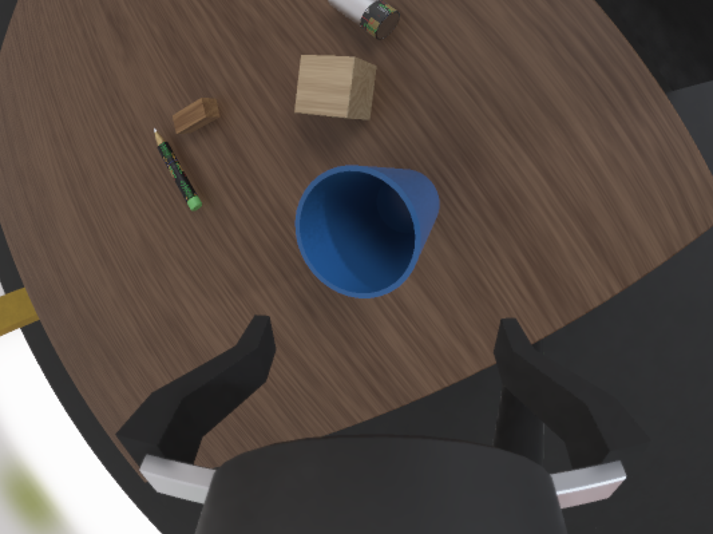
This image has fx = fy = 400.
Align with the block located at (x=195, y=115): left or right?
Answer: That's left.
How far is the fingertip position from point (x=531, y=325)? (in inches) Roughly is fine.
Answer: Roughly 8 in.
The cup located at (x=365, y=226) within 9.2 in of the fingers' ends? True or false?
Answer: True
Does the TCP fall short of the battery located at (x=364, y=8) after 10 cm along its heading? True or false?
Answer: True
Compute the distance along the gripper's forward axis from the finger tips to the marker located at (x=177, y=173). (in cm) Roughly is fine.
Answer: 25 cm forward.
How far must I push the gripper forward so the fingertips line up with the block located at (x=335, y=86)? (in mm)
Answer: Around 170 mm forward.
